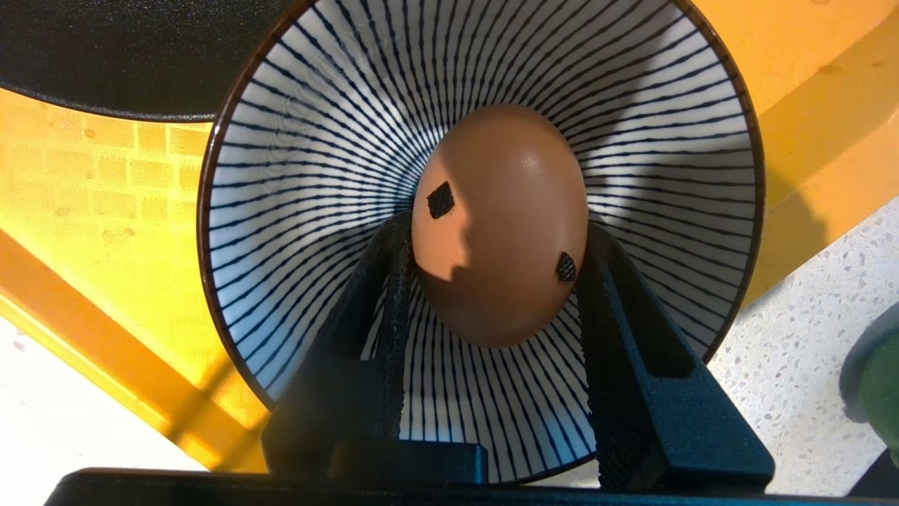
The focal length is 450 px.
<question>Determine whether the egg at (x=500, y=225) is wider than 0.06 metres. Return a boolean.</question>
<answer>false</answer>
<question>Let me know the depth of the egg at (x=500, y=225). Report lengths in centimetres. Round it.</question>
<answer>around 9 centimetres</answer>
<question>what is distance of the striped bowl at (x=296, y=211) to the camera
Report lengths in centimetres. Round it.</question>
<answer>around 11 centimetres</answer>
